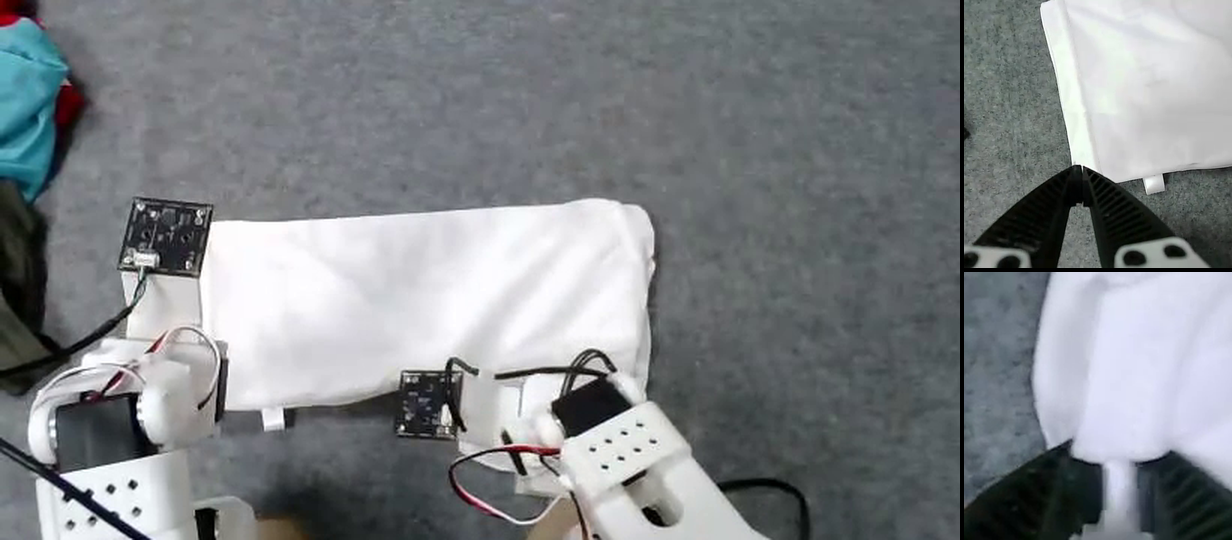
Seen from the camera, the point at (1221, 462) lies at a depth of 13 centimeters.
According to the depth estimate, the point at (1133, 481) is 12 centimeters from the camera.
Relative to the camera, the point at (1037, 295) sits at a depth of 11 centimeters.
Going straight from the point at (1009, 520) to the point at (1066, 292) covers 4 centimeters.
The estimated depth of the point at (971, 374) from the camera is 12 centimeters.
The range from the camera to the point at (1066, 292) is 11 centimeters.
